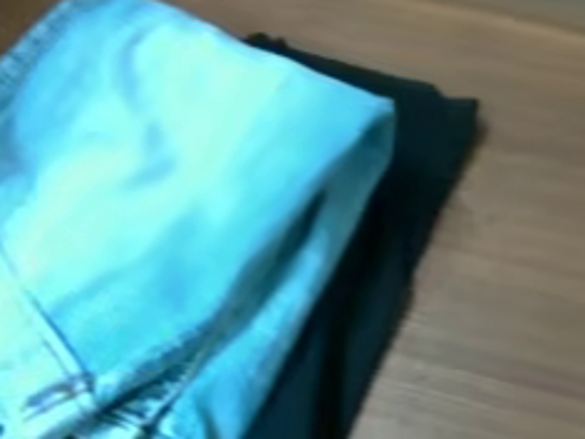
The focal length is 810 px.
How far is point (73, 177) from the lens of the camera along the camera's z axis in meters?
0.441

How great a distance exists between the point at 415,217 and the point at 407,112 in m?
0.069

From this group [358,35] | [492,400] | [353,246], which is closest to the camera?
[492,400]

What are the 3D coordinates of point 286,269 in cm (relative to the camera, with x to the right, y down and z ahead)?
(-0.2, 2.5, 40.3)

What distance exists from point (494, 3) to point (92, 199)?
0.938 ft

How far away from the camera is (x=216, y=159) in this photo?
41.9cm

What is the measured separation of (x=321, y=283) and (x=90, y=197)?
0.130 meters

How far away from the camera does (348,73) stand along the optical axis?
1.684 feet

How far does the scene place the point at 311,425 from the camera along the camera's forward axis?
15.10 inches

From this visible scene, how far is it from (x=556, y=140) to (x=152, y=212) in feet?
0.783

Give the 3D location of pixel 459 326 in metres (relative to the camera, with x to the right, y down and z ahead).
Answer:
(0.090, 0.057, 0.425)

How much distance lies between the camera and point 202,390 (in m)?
0.385

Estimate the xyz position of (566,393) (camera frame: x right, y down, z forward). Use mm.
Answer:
(139, 88, 395)

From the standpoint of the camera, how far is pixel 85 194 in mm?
433

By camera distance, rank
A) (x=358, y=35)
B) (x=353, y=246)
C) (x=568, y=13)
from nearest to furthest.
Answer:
(x=353, y=246)
(x=568, y=13)
(x=358, y=35)

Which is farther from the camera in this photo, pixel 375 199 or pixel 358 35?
pixel 358 35

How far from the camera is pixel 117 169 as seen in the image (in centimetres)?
43.4

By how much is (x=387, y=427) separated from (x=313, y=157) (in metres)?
0.142

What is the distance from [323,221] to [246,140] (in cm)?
5.7

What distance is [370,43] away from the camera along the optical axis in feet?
1.771

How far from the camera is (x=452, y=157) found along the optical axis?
0.463 metres

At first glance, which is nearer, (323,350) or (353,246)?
(323,350)
